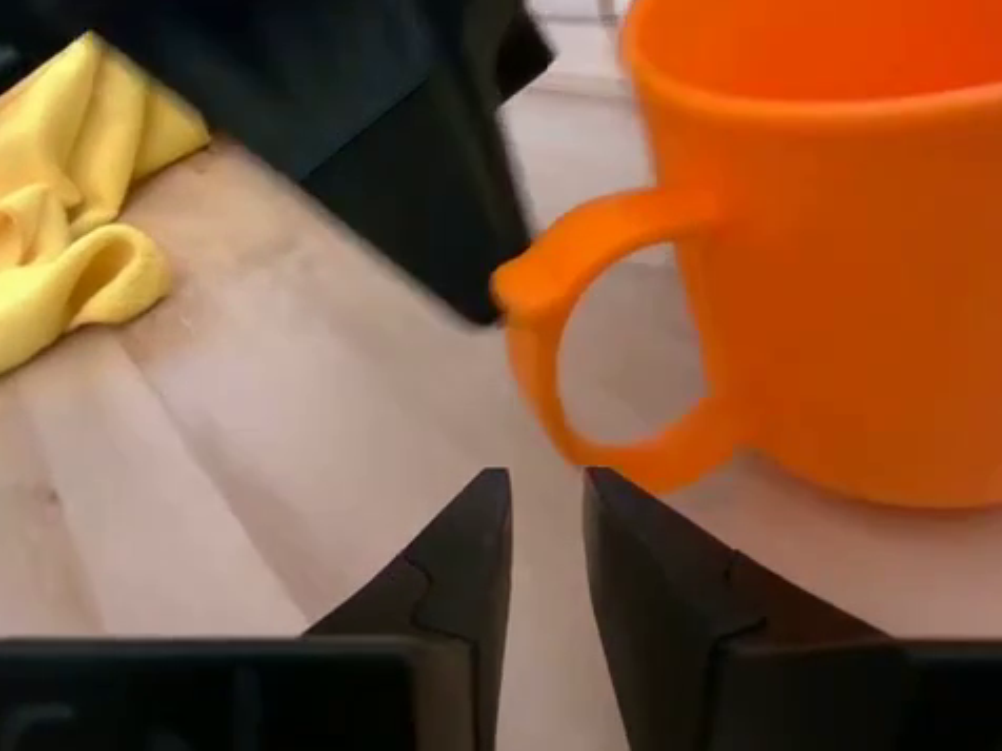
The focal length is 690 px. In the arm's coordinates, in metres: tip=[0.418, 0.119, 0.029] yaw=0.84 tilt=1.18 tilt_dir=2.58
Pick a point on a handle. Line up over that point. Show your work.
Handle: at (630, 221)
Where the gripper would land: (627, 617)
Offset right in the image ≈ 0.022 m
Offset up in the image ≈ 0.016 m
Image right, in the arm's axes = (cos(yaw), sin(yaw)) = (cos(0.84), sin(0.84)) = (0.667, 0.745)
Image up, in the arm's axes = (-sin(yaw), cos(yaw)) = (-0.745, 0.667)
Move = offset right × image right + offset up × image up = 0.022 × (0.667, 0.745) + 0.016 × (-0.745, 0.667) = (0.003, 0.027) m
Goal = tip + move = (0.418, 0.119) + (0.003, 0.027) = (0.421, 0.146) m
Length of the move = √(0.003² + 0.027²) = 0.027 m
Lined up before the move (within 0.02 m)? 0.027 ≥ 0.02, so no
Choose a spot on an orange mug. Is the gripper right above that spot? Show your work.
Orange mug: at (906, 203)
Where the gripper would land: (627, 617)
Offset right in the image ≈ 0.051 m
Offset up in the image ≈ 0.003 m
Image right, in the arm's axes = (cos(yaw), sin(yaw)) = (cos(0.84), sin(0.84)) = (0.667, 0.745)
Image up, in the arm's axes = (-sin(yaw), cos(yaw)) = (-0.745, 0.667)
Move = offset right × image right + offset up × image up = 0.051 × (0.667, 0.745) + 0.003 × (-0.745, 0.667) = (0.032, 0.040) m
Goal = tip + move = (0.418, 0.119) + (0.032, 0.040) = (0.450, 0.159) m
Length of the move = √(0.032² + 0.040²) = 0.051 m
Lined up (within 0.02 m)? 0.051 ≥ 0.02, so no
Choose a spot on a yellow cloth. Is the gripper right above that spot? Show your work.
Yellow cloth: at (17, 268)
Where the gripper would land: (627, 617)
Offset right in the image ≈ -0.286 m
Offset up in the image ≈ 0.225 m
Image right, in the arm's axes = (cos(yaw), sin(yaw)) = (cos(0.84), sin(0.84)) = (0.667, 0.745)
Image up, in the arm's axes = (-sin(yaw), cos(yaw)) = (-0.745, 0.667)
Move = offset right × image right + offset up × image up = -0.286 × (0.667, 0.745) + 0.225 × (-0.745, 0.667) = (-0.358, -0.063) m
Goal = tip + move = (0.418, 0.119) + (-0.358, -0.063) = (0.060, 0.056) m
Length of the move = √((-0.358)² + (-0.063)²) = 0.364 m
Lined up (within 0.02 m)? 0.364 ≥ 0.02, so no
